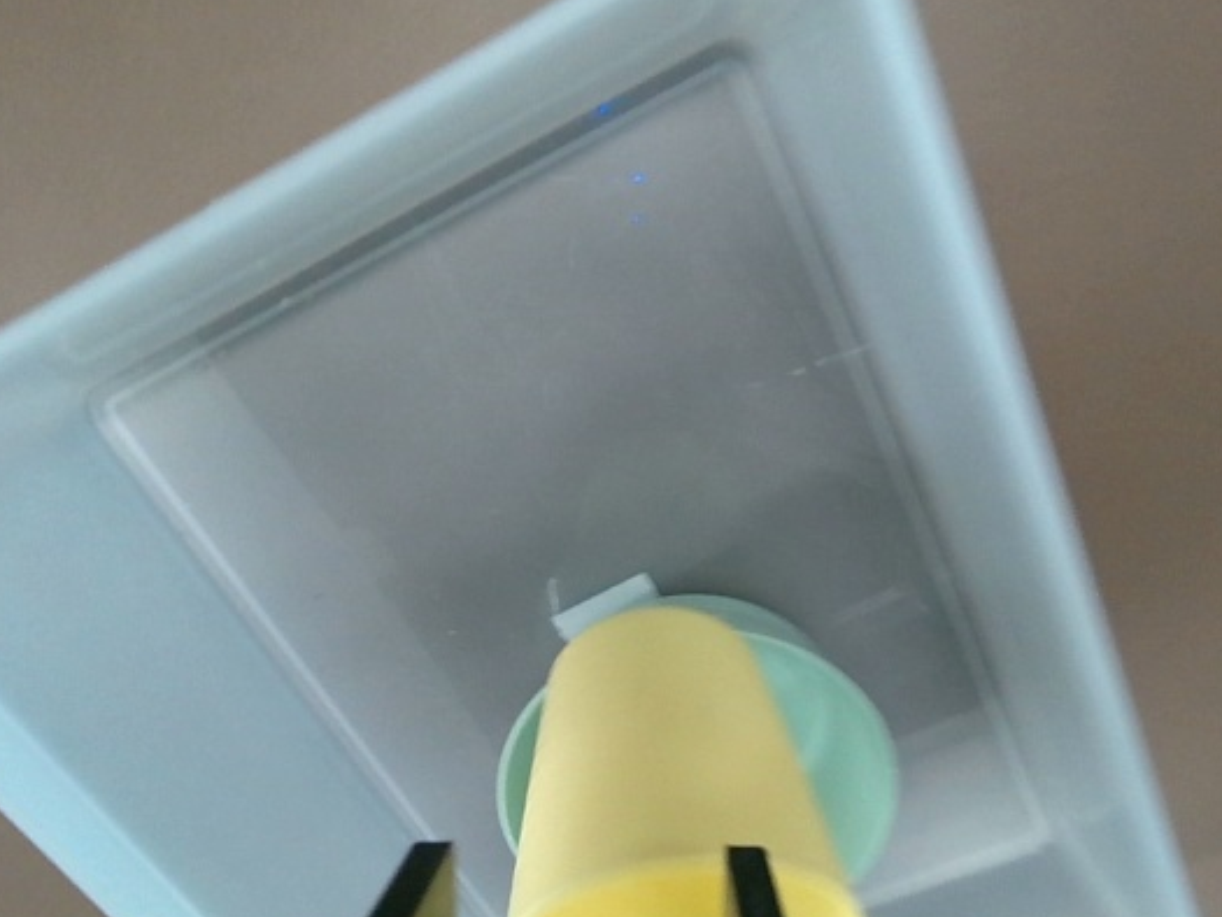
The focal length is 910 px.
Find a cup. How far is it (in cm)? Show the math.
Position in the image: (648, 748)
Opposite edges: (513, 890), (800, 767)
Apparent size = √((800 - 513)² + (890 - 767)²) = 312 px
True size ≈ 7.6 cm
Distance = focal length · true size / apparent size = 910 · 7.6 / 312 = 22.2 cm
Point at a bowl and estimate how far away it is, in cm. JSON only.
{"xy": [855, 736], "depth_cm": 29.2}
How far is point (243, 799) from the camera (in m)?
0.299
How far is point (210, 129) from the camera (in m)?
0.239
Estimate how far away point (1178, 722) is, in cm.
32.6
